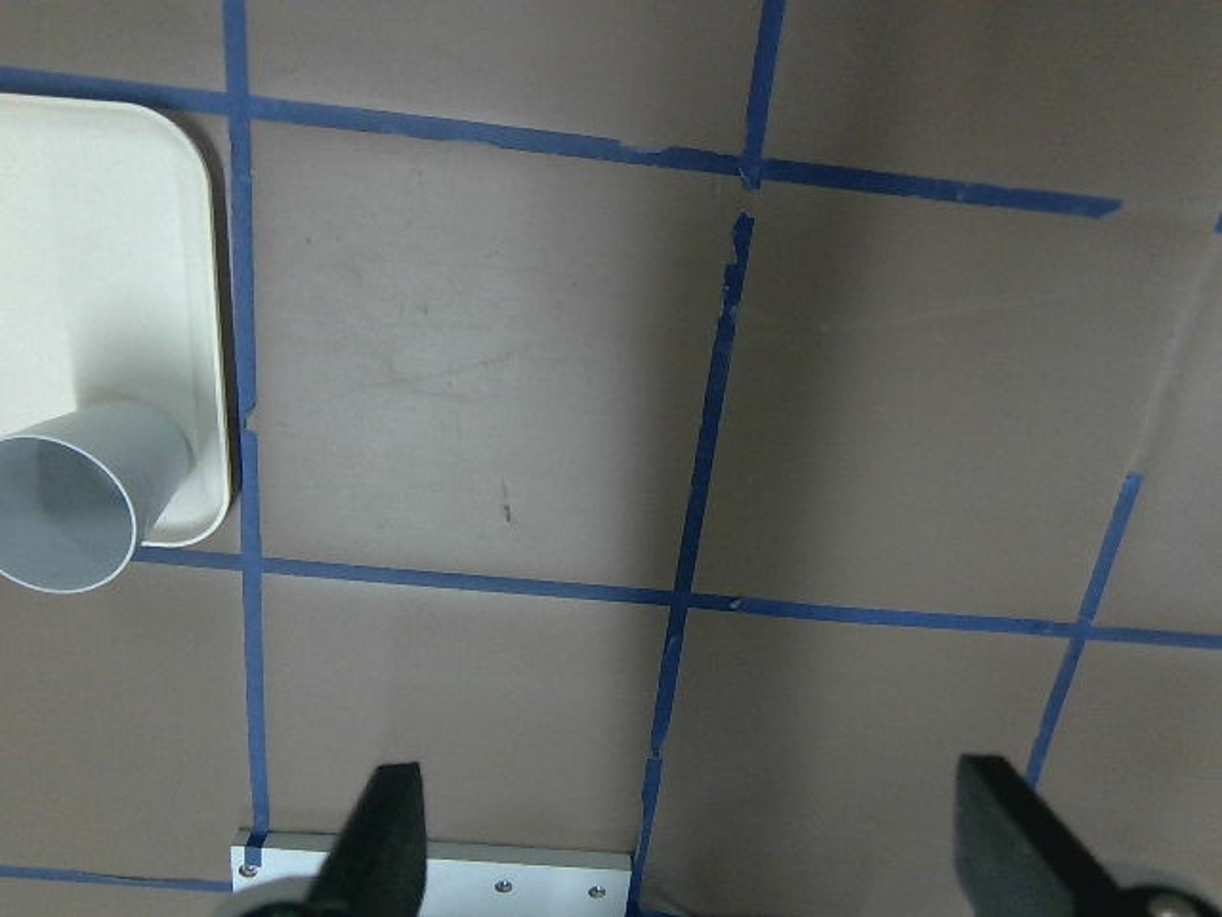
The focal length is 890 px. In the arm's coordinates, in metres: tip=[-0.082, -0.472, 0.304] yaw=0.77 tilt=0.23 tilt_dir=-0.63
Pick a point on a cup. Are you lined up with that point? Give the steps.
Cup: pixel (65, 524)
Spot straight below the gripper: (618, 370)
Error right in the image ≈ -0.271 m
Error up in the image ≈ -0.058 m
Image right, in the arm's axes = (cos(yaw), sin(yaw)) = (cos(0.77), sin(0.77)) = (0.718, 0.696)
Image up, in the arm's axes = (-sin(yaw), cos(yaw)) = (-0.696, 0.718)
Move = error right × image right + error up × image up = -0.271 × (0.718, 0.696) + (-0.058) × (-0.696, 0.718) = (-0.154, -0.230) m
Target = tip + move = (-0.082, -0.472) + (-0.154, -0.230) = (-0.236, -0.702) m
Distance to move = √((-0.154)² + (-0.230)²) = 0.277 m
Lined up (within 0.02 m)? 0.277 ≥ 0.02, so no
